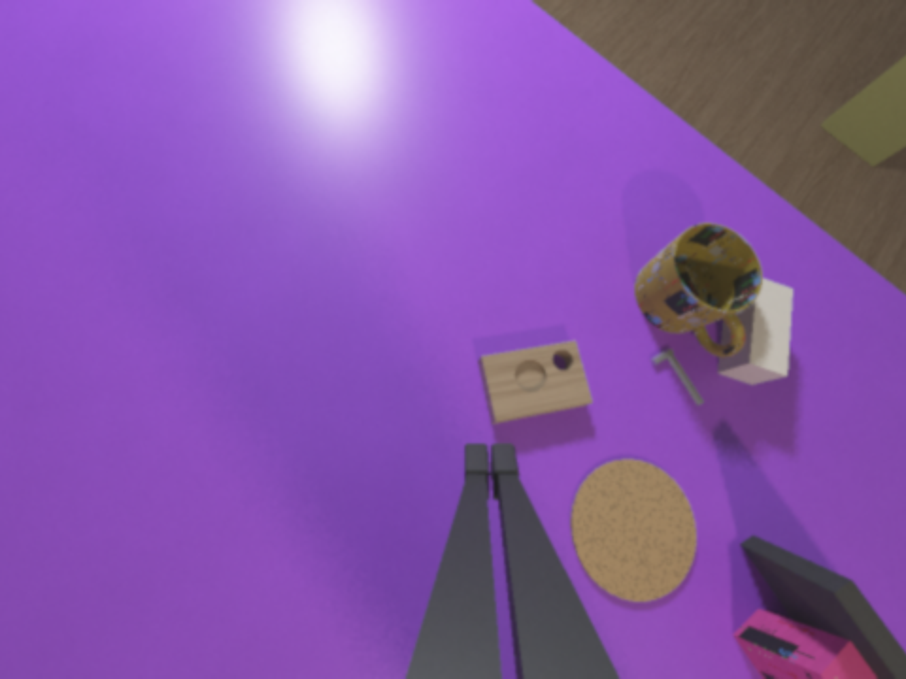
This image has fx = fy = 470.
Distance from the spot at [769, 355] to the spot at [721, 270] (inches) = 3.2
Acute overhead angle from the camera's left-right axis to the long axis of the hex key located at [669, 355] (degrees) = 61
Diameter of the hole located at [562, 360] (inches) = 0.7
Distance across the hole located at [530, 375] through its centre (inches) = 1.0
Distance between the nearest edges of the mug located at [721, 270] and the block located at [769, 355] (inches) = 0.5
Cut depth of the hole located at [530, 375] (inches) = 0.2
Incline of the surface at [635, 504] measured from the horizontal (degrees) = 0
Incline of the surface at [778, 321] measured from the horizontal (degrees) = 0
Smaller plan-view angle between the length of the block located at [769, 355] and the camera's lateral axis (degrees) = 74
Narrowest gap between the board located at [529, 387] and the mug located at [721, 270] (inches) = 3.0
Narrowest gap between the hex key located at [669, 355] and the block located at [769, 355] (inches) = 1.2
